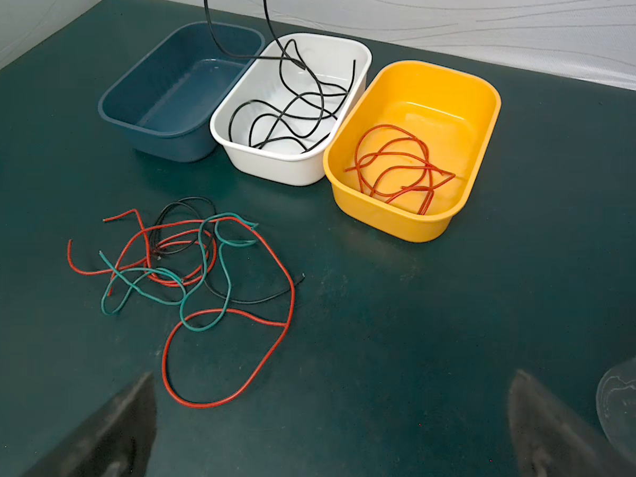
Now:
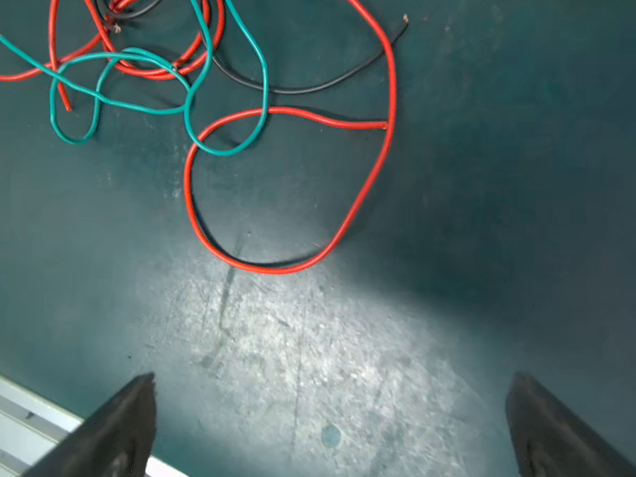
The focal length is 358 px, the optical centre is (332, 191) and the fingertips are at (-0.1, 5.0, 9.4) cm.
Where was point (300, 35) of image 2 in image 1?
[252, 275]
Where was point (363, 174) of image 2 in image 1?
[269, 351]
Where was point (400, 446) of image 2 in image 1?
out of view
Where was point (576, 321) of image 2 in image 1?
[372, 449]
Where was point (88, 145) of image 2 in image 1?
[115, 317]
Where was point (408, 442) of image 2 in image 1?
out of view
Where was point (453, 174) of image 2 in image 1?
[316, 356]
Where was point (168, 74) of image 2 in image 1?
[176, 284]
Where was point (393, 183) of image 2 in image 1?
[284, 358]
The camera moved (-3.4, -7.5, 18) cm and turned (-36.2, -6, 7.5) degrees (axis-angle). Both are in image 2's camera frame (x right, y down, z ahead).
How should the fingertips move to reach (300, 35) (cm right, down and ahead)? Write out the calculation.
Match in image 1: (252, 275)
Lens distortion: small, but non-square pixels can throw off triangulation
Estimated depth ≈ 19.9 cm
Right of the camera ≈ -1.8 cm
Down from the camera ≈ -8.2 cm
From the fingertips = (right, down, depth) - fingertips = (-1.8, -8.2, 19.9) - (-0.1, 5.0, 9.4) = (-1.7, -13.2, 10.5) cm
Between the fingers? no
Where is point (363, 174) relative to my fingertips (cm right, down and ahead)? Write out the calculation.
Match in image 1: (269, 351)
Lens distortion: small, but non-square pixels can throw off triangulation
Estimated depth ≈ 18.9 cm
Right of the camera = (x - centre x) × depth / focal length = (363 - 332) × 18.9 / 358 = 1.6 cm
Down from the camera = (y - centre y) × depth / focal length = (174 - 191) × 18.9 / 358 = -0.9 cm
From the fingertips = (right, down, depth) - fingertips = (1.6, -0.9, 18.9) - (-0.1, 5.0, 9.4) = (1.7, -5.9, 9.5) cm
Between the fingers? no
